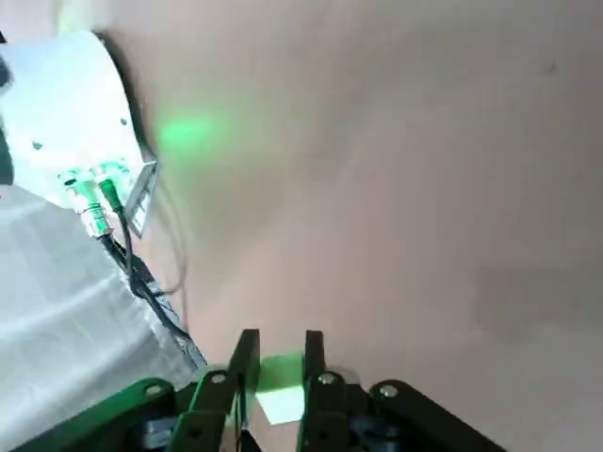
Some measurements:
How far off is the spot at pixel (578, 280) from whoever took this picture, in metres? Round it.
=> Roughly 0.15 m.
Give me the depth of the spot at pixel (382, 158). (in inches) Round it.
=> The depth is 8 in.
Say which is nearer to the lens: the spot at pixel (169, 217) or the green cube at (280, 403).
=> The green cube at (280, 403) is nearer the lens.
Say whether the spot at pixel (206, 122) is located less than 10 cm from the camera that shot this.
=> No
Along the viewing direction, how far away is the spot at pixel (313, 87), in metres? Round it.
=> 0.21 m, roughly.
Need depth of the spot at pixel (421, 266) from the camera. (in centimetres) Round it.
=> Approximately 20 cm.
